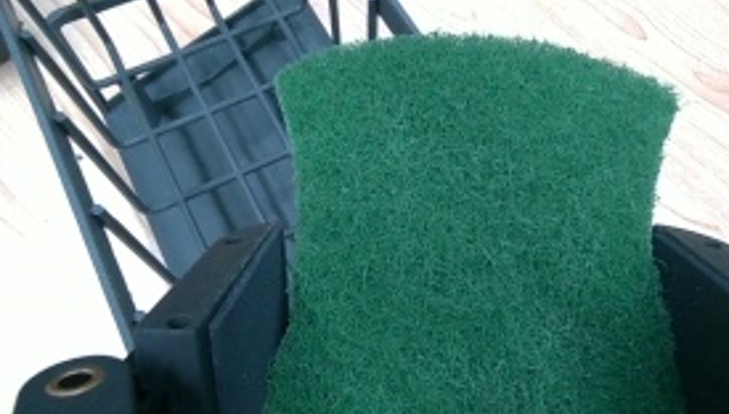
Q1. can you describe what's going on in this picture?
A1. a gripper with dark jaws is holding a green, rough-textured scouring pad with curved edges. behind it is a dark wire basket or rack on a pale wood-look surface.

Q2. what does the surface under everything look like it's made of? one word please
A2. wood

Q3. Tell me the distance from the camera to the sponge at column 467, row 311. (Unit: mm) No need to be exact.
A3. about 79 millimeters

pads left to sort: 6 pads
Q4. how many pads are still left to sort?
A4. 6 pads

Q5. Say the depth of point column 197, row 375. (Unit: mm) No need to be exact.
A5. about 67 millimeters

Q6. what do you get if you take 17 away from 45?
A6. 45 minus 17 is 28.

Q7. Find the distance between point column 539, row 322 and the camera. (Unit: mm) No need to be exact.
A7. about 78 millimeters

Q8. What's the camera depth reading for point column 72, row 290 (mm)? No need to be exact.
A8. about 229 millimeters

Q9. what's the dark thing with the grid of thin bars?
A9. a wire basket or rack

